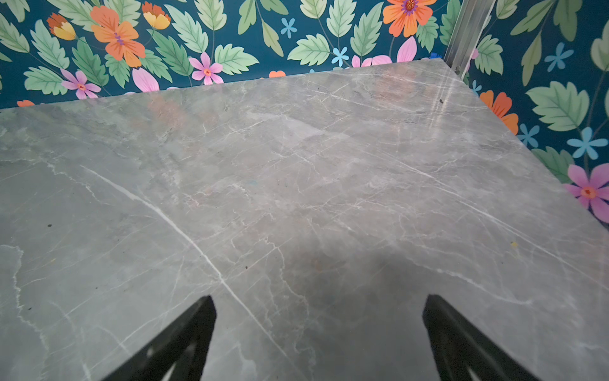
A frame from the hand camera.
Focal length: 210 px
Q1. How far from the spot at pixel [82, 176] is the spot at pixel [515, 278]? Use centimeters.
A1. Approx. 45.7 cm

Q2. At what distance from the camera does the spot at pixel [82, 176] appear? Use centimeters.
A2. Approx. 26.4 cm

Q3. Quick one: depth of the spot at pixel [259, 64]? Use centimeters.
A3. Approx. 40.4 cm

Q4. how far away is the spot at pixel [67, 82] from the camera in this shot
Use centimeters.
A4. Approx. 40.3 cm

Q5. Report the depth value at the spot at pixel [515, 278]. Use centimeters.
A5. Approx. 15.9 cm

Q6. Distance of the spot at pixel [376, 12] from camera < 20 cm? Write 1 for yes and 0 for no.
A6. 0

